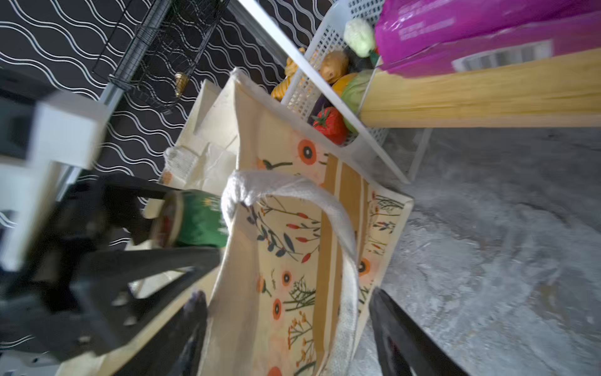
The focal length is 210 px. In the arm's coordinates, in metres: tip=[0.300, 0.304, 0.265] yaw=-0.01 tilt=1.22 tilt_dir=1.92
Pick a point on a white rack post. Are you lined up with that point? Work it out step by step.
White rack post: at (322, 86)
Where the gripper would land if it went straight down: (434, 323)
Offset right in the picture: about 0.020 m, after correcting for the viewing angle (in raw pixels, the point is left of the landing spot)
Offset up in the picture: about 0.164 m
Picture right, in the arm's axes = (cos(yaw), sin(yaw)) = (cos(-0.01), sin(-0.01)) = (1.000, -0.010)
Picture up, in the arm's axes = (-sin(yaw), cos(yaw)) = (0.010, 1.000)
Move = offset right * picture right + offset up * picture up = 0.020 * (1.000, -0.010) + 0.164 * (0.010, 1.000) = (0.022, 0.164) m
New position = tip + move = (0.300, 0.304) + (0.022, 0.164) = (0.322, 0.468) m
Distance to move = sqrt(0.022^2 + 0.164^2) = 0.165 m
Lined up (within 0.02 m)? 0.165 >= 0.02, so no
